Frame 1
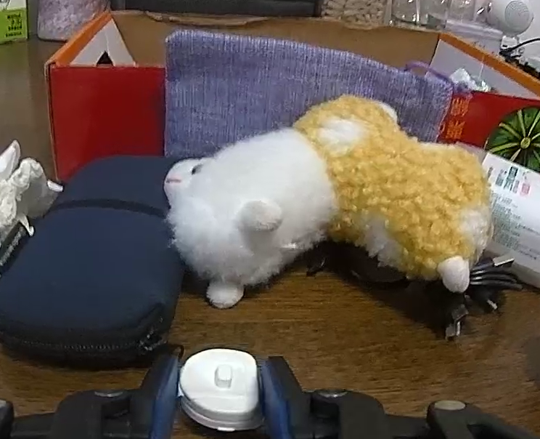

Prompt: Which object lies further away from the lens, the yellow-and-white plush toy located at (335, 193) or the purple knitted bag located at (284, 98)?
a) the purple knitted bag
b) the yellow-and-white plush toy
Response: a

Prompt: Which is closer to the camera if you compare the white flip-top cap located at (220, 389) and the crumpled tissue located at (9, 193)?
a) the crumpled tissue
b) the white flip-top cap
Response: b

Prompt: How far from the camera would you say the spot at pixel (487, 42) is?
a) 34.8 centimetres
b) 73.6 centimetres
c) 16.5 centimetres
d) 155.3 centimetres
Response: b

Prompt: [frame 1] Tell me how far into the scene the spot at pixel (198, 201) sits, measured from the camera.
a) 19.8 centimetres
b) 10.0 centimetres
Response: a

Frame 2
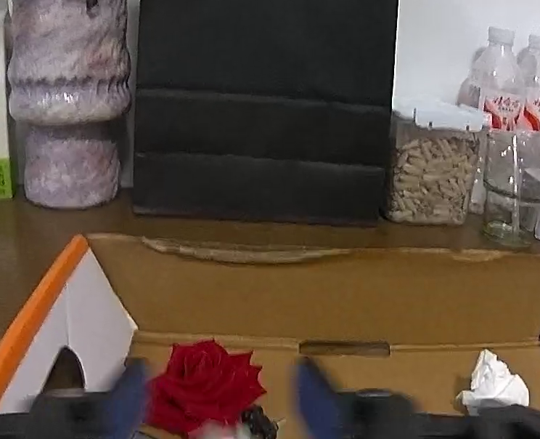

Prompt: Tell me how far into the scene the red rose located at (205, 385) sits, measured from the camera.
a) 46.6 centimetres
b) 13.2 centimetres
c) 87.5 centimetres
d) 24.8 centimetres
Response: d

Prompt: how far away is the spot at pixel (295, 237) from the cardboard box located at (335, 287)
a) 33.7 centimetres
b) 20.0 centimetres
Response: b

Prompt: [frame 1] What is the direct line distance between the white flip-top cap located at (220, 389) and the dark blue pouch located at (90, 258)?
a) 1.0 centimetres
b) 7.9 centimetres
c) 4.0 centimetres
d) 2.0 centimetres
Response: b

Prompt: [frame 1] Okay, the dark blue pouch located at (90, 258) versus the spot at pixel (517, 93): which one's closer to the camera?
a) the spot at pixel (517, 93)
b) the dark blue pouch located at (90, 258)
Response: b

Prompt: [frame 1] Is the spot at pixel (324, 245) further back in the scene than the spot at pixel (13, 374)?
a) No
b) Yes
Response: b

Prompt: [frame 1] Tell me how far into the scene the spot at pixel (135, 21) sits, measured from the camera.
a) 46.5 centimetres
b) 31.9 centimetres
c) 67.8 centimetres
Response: a

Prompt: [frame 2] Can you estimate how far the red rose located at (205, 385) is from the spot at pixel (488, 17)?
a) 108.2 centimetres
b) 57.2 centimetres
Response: b

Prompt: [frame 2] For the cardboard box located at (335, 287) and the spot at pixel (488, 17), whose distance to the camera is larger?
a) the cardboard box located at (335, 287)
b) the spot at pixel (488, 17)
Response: b

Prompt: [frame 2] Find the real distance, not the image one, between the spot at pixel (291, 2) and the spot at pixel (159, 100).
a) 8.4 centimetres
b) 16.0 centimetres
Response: b

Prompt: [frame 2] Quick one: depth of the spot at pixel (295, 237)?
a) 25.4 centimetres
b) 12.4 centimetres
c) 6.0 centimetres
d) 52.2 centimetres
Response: d

